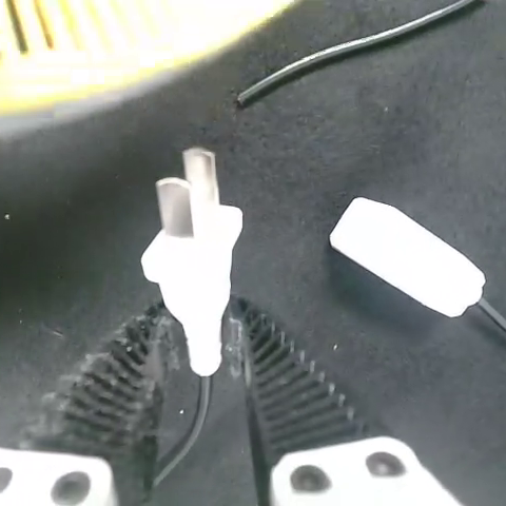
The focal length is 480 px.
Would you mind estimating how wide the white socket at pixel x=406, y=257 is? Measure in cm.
2.1 centimetres
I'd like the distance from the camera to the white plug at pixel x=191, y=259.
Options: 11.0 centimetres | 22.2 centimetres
11.0 centimetres
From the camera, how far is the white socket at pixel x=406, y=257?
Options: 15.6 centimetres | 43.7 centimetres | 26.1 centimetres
15.6 centimetres
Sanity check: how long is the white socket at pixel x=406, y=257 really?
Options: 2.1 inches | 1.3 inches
2.1 inches
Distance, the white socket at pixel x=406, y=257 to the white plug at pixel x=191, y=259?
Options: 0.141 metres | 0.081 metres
0.081 metres
